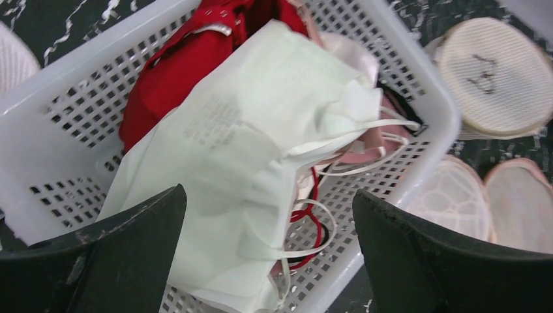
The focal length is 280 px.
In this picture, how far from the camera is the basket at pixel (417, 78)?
About 294 mm.
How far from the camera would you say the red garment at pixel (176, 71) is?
About 204 mm.
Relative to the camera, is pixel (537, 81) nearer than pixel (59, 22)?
No.
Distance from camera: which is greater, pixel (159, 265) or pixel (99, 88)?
Pixel (99, 88).
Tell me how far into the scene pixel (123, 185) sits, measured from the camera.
About 194 mm.
